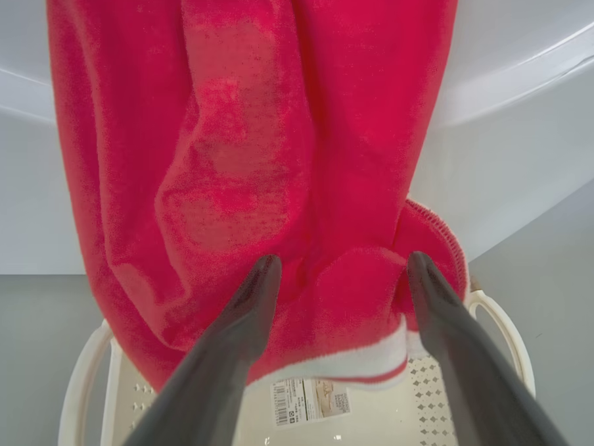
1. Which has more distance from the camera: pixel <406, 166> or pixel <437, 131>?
pixel <437, 131>
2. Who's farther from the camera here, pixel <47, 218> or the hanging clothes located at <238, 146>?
pixel <47, 218>
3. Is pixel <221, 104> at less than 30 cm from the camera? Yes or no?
yes
